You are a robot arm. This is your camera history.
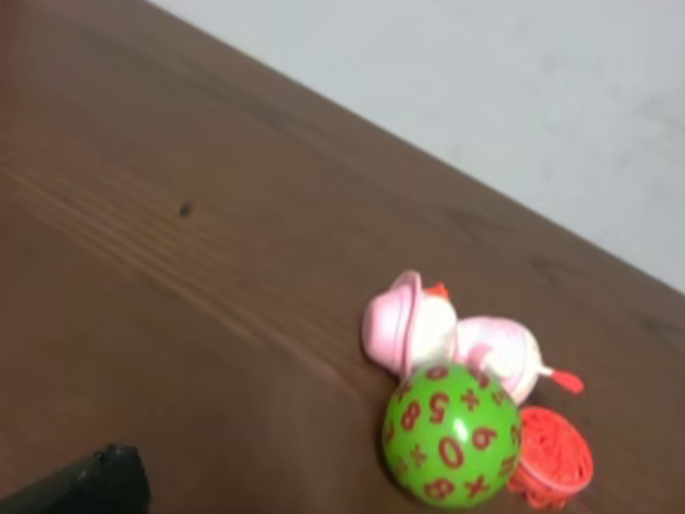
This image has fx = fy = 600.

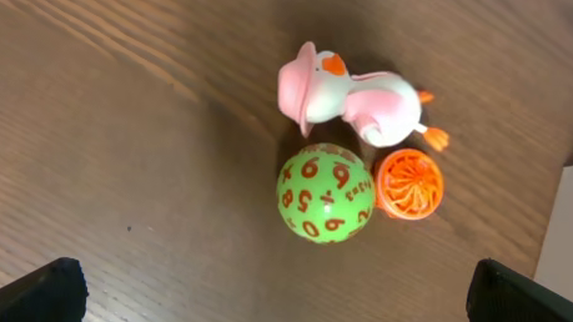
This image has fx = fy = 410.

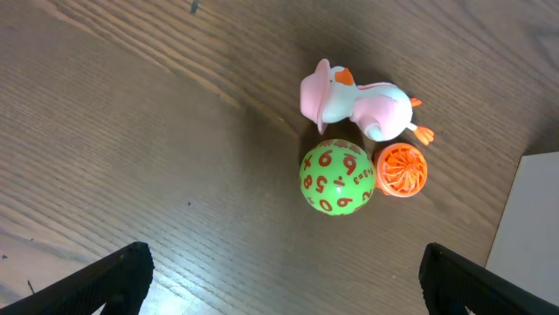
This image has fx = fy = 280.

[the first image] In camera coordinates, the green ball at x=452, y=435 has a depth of 10 inches.
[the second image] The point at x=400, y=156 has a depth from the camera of 12 inches.
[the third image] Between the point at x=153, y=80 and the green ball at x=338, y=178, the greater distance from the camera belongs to the point at x=153, y=80.
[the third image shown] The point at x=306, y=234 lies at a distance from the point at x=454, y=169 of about 7 inches.
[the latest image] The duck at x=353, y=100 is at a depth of 10 inches.
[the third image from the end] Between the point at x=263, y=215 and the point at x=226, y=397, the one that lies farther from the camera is the point at x=263, y=215.
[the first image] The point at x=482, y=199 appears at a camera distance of 23 inches.
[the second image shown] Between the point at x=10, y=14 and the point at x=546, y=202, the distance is 18 inches.
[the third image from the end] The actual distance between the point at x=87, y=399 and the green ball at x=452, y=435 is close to 6 inches.
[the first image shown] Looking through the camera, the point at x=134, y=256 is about 14 inches away.
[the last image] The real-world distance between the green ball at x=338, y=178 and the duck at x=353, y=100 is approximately 3 inches.
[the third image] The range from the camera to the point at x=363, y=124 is 10 inches.
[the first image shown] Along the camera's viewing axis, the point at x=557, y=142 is 22 inches out.
